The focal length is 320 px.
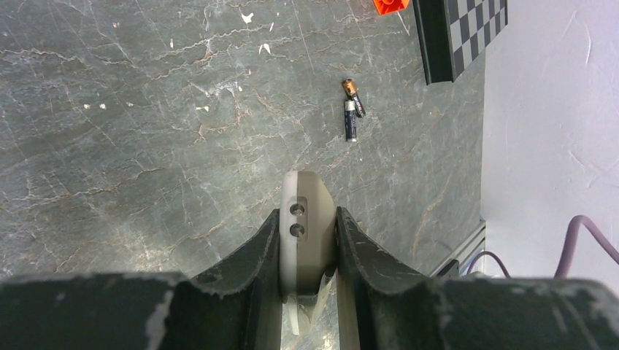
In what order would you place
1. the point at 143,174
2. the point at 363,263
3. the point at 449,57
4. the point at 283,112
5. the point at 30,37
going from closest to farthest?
the point at 363,263 < the point at 30,37 < the point at 143,174 < the point at 283,112 < the point at 449,57

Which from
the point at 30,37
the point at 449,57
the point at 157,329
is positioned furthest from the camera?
the point at 449,57

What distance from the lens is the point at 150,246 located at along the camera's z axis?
19.3 centimetres

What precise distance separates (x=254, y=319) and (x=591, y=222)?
79.4 centimetres

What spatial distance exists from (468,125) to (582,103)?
213 mm

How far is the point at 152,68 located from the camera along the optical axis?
18.5cm

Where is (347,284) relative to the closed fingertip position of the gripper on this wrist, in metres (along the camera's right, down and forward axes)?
(0.011, 0.011, -0.063)

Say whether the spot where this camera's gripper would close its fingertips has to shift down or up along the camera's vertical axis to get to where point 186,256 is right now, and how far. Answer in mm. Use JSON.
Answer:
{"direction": "down", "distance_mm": 35}

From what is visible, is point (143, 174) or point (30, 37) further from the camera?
point (143, 174)

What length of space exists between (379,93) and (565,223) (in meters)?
0.565

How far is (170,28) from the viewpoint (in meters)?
0.190

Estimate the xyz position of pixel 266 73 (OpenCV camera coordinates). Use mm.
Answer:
(-38, -80, 246)

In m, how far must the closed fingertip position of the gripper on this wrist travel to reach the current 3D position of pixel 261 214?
0.114

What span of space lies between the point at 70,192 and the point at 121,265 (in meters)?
0.050

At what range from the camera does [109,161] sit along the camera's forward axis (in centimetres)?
17.3

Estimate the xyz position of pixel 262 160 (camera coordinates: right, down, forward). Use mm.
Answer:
(-41, -13, 250)

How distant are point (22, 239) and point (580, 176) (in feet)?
2.673

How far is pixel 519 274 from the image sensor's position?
0.730 m

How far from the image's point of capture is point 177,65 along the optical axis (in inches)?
7.69

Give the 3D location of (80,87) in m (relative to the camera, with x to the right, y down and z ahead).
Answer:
(-0.121, -0.046, 0.161)

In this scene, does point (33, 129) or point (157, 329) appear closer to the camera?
point (157, 329)

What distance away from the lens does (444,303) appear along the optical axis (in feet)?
0.108

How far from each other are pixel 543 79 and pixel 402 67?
1.367 feet

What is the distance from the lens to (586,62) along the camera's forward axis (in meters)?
0.579

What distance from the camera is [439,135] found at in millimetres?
505

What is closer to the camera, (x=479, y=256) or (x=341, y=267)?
(x=341, y=267)

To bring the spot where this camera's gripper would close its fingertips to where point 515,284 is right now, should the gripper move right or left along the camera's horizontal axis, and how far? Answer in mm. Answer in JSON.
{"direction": "right", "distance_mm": 23}
